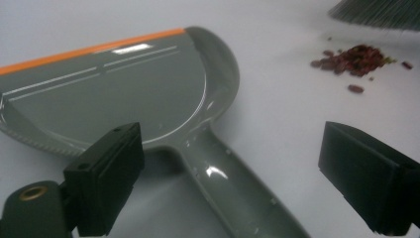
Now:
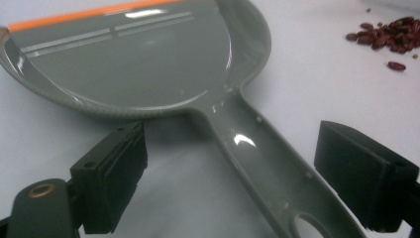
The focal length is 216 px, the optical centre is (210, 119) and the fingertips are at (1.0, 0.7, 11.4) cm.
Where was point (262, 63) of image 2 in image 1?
[232, 96]
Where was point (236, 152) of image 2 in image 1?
[207, 183]
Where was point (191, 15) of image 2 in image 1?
[176, 48]
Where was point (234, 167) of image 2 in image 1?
[205, 198]
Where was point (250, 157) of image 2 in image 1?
[221, 187]
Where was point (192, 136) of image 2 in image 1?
[169, 172]
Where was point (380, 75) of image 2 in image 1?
[342, 98]
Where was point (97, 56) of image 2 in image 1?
[84, 94]
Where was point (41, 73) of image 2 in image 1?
[23, 116]
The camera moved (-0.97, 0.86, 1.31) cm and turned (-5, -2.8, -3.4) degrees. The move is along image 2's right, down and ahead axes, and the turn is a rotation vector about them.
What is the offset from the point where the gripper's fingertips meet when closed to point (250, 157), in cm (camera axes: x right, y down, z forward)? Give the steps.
Same point in image 1: (221, 187)
Lens distortion: small
With the camera's turn undone = (221, 187) rotated by (5, 2.8, 3.4) degrees = (228, 168)
Shift in x = 228 - 250 = -22 px
Pixels from centre = 228 - 210 = 18 px
Depth = (focal length * move right - pixels from centre * move ahead) / shift = (216 * (-0.97) - 18 * 1.31) / (-22) = (-209.52 - 23.58) / (-22) = -233.1 / (-22) = 10.6 cm
Right of the camera = (x - centre x) * depth / focal length = (250 - 210) * 10.6 / 216 = 2.0 cm
Down from the camera = (y - centre y) * depth / focal length = (157 - 119) * 10.6 / 216 = 1.9 cm
From the fingertips = (right, down, depth) - fingertips = (2.0, 1.9, 10.6) - (1.0, 0.7, 11.4) = (1.0, 1.2, -0.8) cm
Between the fingers? yes
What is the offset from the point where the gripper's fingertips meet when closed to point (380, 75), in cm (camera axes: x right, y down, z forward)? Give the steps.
Same point in image 1: (342, 98)
Lens distortion: small
With the camera's turn undone = (342, 98) rotated by (5, 2.8, 3.4) degrees = (360, 86)
Shift in x = 360 - 380 = -20 px
Pixels from centre = 360 - 210 = 150 px
Depth = (focal length * move right - pixels from centre * move ahead) / shift = (216 * (-0.97) - 150 * 1.31) / (-20) = (-209.52 - 196.5) / (-20) = -406.02 / (-20) = 20.3 cm
Right of the camera ~ 16.3 cm
Down from the camera ~ -4.1 cm
From the fingertips = (right, down, depth) - fingertips = (16.3, -4.1, 20.3) - (1.0, 0.7, 11.4) = (15.3, -4.8, 8.9) cm
Between the fingers? no
